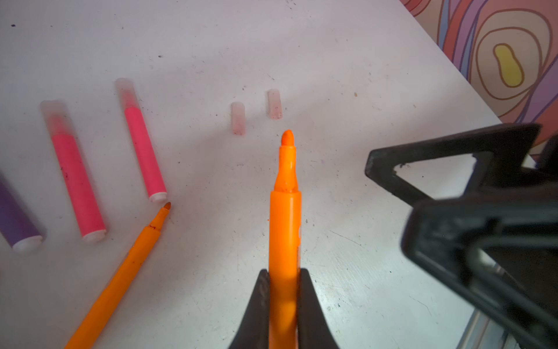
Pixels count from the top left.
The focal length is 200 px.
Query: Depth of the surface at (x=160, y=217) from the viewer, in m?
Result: 0.182
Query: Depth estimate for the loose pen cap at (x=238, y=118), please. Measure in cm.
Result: 24.0
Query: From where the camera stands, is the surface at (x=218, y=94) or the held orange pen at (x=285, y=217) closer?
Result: held orange pen at (x=285, y=217)
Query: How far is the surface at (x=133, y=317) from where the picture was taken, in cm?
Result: 16.3
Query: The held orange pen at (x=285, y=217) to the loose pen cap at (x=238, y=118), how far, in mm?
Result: 184
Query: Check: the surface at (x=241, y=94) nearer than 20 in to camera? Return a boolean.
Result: True
